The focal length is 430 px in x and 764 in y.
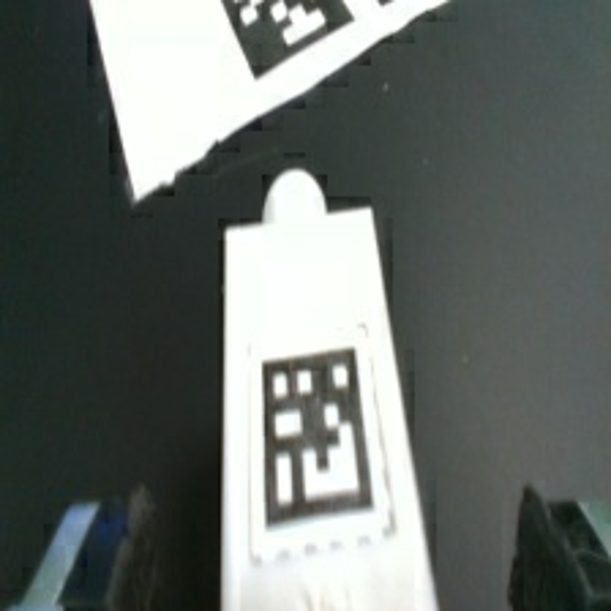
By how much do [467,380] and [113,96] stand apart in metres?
0.146

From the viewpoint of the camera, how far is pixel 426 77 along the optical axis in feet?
0.567

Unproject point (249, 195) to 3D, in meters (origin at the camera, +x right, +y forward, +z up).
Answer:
(-0.021, 0.153, 0.021)

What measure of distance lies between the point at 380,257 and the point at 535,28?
101 millimetres

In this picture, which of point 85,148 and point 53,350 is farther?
point 85,148

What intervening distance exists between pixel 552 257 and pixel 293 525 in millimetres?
107

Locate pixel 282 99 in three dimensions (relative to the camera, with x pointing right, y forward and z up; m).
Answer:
(-0.011, 0.170, 0.045)

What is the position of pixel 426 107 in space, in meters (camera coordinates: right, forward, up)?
(0.045, 0.167, 0.042)

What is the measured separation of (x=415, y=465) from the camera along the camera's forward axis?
4.56 inches

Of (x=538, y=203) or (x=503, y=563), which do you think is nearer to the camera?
(x=503, y=563)

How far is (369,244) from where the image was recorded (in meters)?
0.099

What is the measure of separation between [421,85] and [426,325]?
0.066 m

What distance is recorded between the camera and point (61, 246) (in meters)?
0.146

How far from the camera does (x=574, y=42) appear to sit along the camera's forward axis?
179 mm

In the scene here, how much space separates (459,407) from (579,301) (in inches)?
1.80

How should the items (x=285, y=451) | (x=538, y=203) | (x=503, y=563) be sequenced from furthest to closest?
(x=538, y=203), (x=503, y=563), (x=285, y=451)

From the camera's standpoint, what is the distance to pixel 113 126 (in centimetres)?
16.7

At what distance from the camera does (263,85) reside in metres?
0.173

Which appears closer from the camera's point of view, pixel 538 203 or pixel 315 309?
pixel 315 309

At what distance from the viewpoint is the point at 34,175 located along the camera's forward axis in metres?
0.158

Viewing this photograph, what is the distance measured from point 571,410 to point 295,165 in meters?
0.097

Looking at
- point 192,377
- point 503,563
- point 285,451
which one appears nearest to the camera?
point 285,451

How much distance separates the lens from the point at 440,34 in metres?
0.182
